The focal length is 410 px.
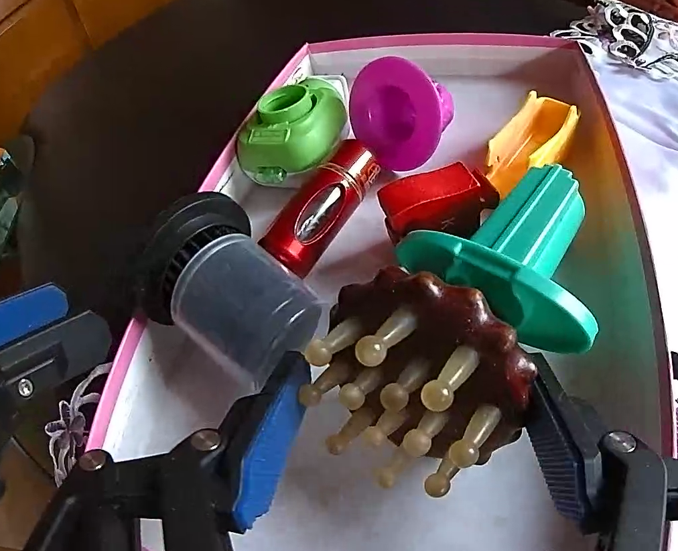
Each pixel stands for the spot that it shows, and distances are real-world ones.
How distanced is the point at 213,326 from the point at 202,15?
1.789 feet

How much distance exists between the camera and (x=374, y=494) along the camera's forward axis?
12.2 centimetres

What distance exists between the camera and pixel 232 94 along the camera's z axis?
0.300m

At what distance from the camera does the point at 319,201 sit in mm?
171

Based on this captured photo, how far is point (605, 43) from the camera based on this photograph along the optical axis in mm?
232

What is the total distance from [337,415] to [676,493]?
11.0 cm

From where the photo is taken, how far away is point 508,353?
8.8 cm

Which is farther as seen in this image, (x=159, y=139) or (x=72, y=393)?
(x=159, y=139)

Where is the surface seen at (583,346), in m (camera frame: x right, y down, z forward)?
(0.071, 0.022, 0.105)

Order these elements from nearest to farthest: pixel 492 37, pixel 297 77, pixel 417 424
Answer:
1. pixel 417 424
2. pixel 492 37
3. pixel 297 77

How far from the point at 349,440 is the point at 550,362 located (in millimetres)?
75

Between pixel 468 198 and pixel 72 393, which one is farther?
pixel 72 393

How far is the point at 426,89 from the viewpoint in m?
0.165

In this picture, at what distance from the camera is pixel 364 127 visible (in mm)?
199

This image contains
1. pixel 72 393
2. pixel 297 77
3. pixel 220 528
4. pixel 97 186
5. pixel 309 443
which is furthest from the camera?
pixel 97 186

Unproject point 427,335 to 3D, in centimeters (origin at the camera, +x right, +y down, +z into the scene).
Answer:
(2.1, 1.5, 9.8)

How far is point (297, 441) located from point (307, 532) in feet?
0.110

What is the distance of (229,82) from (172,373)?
0.253 meters

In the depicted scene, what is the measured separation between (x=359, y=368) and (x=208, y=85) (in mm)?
314

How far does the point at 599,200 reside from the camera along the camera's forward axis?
0.151 meters

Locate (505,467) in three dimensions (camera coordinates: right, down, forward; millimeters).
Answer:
(51, 63, 115)

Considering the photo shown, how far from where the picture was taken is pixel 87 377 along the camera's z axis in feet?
0.577

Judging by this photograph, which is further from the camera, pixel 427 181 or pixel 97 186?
pixel 97 186
